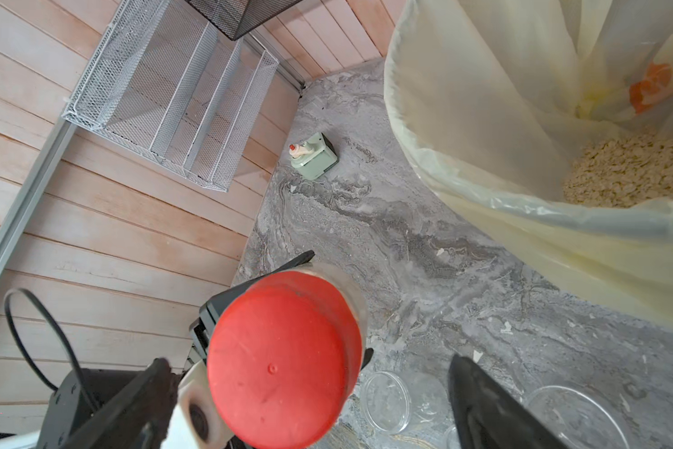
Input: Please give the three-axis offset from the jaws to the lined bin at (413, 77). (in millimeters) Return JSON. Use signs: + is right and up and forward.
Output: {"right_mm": 75, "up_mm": 65, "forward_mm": 189}
